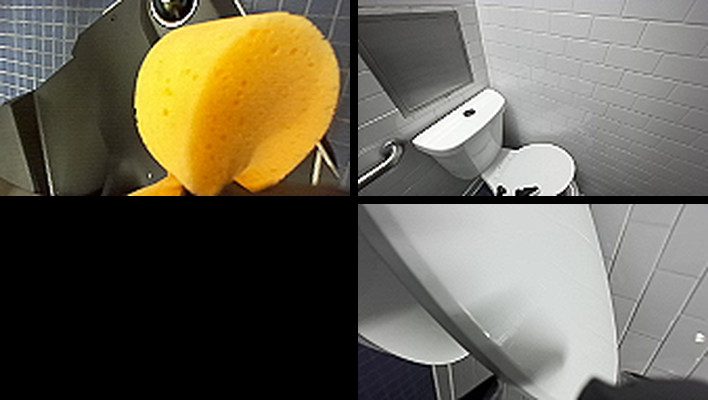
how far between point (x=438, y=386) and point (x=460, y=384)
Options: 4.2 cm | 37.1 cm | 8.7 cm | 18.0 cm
18.0 cm
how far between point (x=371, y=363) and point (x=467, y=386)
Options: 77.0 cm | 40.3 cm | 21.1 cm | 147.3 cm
40.3 cm
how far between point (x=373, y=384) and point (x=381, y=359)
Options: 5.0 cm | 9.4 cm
9.4 cm
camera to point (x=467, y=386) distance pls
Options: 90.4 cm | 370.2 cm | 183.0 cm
90.4 cm
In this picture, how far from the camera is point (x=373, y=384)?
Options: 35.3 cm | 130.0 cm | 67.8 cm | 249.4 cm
67.8 cm
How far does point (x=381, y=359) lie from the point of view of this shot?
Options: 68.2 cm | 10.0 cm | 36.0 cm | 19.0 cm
68.2 cm
